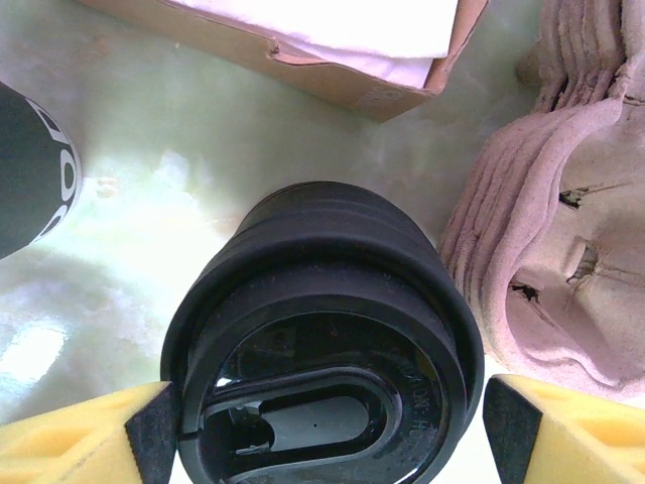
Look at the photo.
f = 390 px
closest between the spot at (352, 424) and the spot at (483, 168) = spot at (352, 424)
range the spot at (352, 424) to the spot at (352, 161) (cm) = 13.1
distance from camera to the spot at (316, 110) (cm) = 18.7
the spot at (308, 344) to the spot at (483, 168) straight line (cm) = 10.9
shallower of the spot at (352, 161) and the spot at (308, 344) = spot at (308, 344)
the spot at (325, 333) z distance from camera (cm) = 9.0
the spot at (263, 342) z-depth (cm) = 9.0
